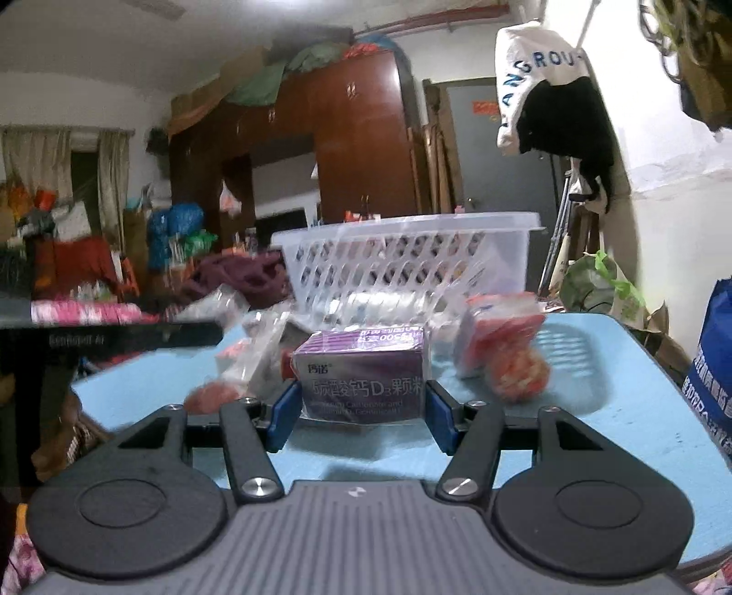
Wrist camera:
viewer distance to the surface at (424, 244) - 0.29 meters
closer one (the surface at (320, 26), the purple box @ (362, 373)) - the purple box @ (362, 373)
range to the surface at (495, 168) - 2.41 meters
